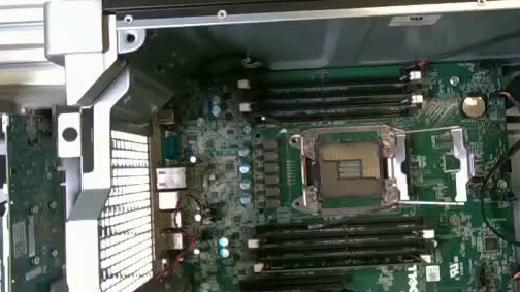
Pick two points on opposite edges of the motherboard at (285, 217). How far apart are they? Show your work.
Real span ≈ 26.9 cm
Edge pixels: (169, 221), (479, 212)
Span in pixels = sqrt((479 - 169)^2 + (221 - 212)^2) = 310 px
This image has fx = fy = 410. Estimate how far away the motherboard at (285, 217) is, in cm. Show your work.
Depth = focal length * real span / span in pixels = 410 * 26.9 / 310 = 35.6 cm
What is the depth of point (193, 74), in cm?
35.5
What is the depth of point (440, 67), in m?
0.362
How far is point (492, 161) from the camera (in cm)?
35.7
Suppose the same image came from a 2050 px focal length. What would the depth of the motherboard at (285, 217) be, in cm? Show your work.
Depth = focal length * real span / span in pixels = 2050 * 26.9 / 310 = 177.9 cm
